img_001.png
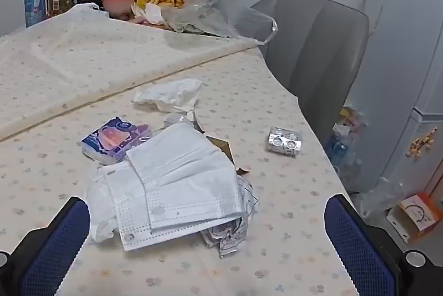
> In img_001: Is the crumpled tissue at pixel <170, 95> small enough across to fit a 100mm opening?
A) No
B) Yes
B
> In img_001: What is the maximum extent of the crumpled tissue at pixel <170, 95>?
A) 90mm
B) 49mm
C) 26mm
A
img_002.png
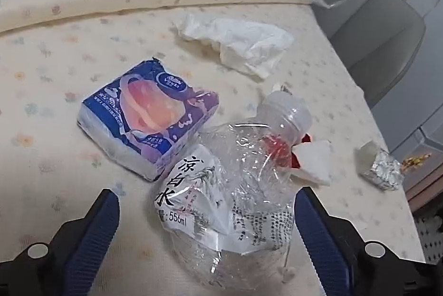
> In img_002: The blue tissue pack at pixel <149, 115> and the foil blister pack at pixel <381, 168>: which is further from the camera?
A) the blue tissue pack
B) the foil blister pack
B
